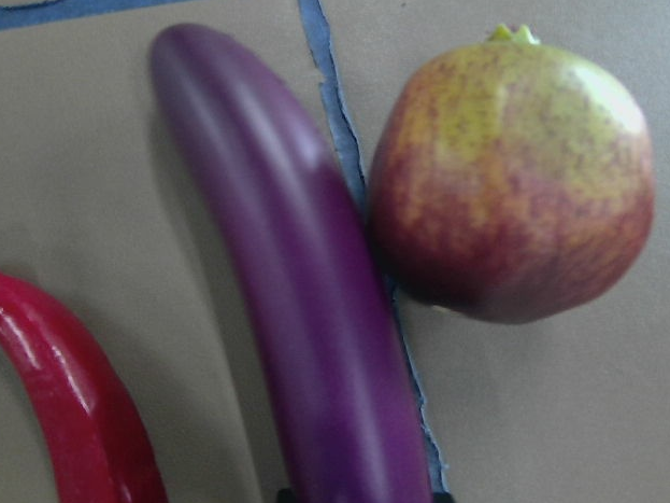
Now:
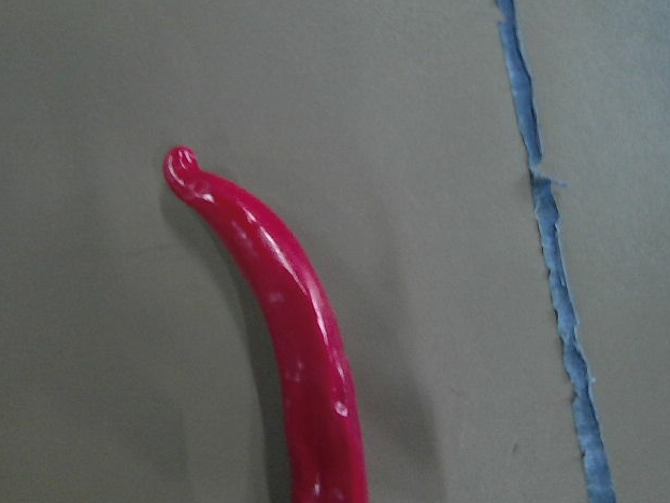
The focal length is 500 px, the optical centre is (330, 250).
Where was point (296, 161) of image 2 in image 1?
[103, 246]
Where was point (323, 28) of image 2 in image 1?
[130, 103]
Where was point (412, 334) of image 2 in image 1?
[239, 428]
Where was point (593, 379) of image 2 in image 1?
[446, 460]
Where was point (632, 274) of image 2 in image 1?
[480, 337]
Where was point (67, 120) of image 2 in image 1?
out of view
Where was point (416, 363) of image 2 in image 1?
[245, 461]
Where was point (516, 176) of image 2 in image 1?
hidden
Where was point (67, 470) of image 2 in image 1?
out of view
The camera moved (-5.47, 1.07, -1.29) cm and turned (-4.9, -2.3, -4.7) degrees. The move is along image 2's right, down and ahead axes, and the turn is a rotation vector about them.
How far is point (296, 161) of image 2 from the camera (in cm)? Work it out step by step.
In image 1: (103, 246)
Lens distortion: small
With the camera's turn undone = (103, 246) rotated by (4.9, 2.3, 4.7) degrees = (128, 186)
Disparity in x = 128 - 296 = -168 px
Pixels from centre = 128 - 330 = -202 px
Depth = (focal length × move right - pixels from centre × move ahead) / disparity = (500 × (-5.47) - (-202) × (-1.29)) / (-168) = (-2735 - 260.58) / (-168) = -2995.58 / (-168) = 17.8 cm
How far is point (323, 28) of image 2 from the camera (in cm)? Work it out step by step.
In image 1: (130, 103)
Lens distortion: small
With the camera's turn undone = (130, 103) rotated by (4.9, 2.3, 4.7) degrees = (162, 42)
Disparity in x = 162 - 323 = -161 px
Pixels from centre = 162 - 330 = -168 px
Depth = (focal length × move right - pixels from centre × move ahead) / disparity = (500 × (-5.47) - (-168) × (-1.29)) / (-161) = (-2735 - 216.72) / (-161) = -2951.72 / (-161) = 18.3 cm
